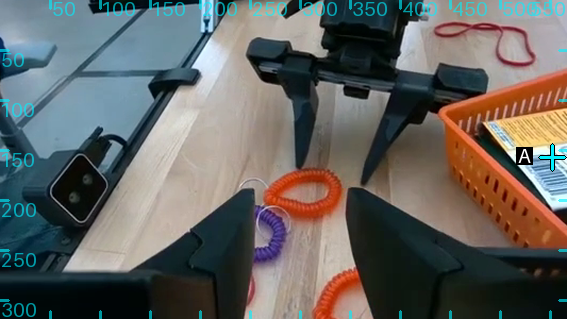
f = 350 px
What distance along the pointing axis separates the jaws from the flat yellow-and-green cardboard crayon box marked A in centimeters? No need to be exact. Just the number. 9
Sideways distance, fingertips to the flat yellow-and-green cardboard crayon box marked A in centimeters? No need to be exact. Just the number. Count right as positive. 16
